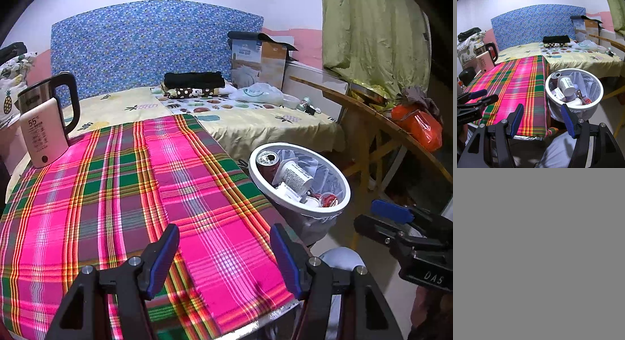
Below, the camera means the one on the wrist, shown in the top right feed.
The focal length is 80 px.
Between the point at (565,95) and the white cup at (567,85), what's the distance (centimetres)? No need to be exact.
approx 4 centimetres
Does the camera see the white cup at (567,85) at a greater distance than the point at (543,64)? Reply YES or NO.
NO
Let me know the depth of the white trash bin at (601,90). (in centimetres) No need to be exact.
I'd estimate 24 centimetres.
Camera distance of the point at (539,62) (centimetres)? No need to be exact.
I'd say 49 centimetres.
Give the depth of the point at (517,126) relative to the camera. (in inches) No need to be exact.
3 inches from the camera.
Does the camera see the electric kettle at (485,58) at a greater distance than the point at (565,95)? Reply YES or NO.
YES
